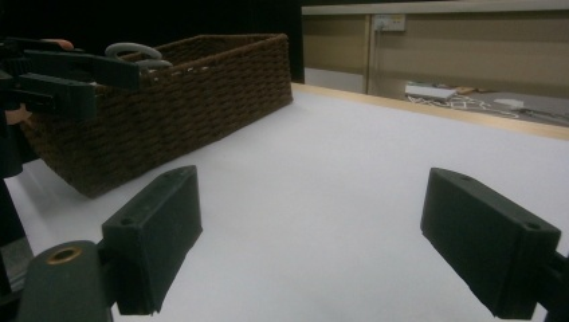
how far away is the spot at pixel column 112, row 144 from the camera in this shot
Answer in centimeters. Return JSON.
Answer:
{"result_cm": 34.7}
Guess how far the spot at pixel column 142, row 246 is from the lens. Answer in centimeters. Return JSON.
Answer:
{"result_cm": 6.4}
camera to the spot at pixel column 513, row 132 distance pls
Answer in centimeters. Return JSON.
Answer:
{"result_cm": 39.8}
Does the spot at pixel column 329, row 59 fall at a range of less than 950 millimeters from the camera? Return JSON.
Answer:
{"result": false}
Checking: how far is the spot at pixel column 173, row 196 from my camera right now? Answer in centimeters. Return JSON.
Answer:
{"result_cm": 7.9}
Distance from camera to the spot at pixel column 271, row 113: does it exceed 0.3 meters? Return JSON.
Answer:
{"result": true}
